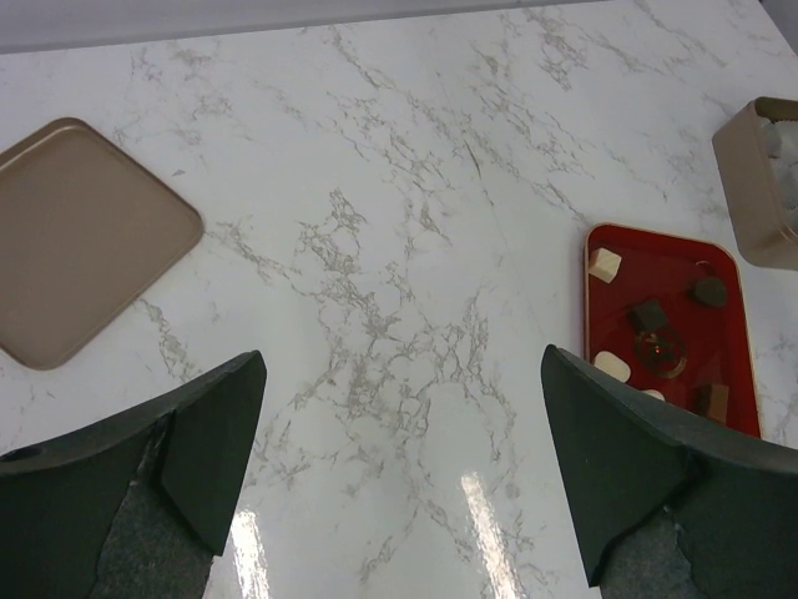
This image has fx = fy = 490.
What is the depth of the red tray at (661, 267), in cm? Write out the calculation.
Actual span: about 16.1 cm
Edge pixels: (585, 331), (746, 331)
Apparent span = 746 - 585 = 161 px
Depth = focal length * actual span / apparent span = 490 * 16.1 / 161 = 49.0 cm
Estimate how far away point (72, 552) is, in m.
0.065
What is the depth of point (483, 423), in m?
0.423
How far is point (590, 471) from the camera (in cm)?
11.0
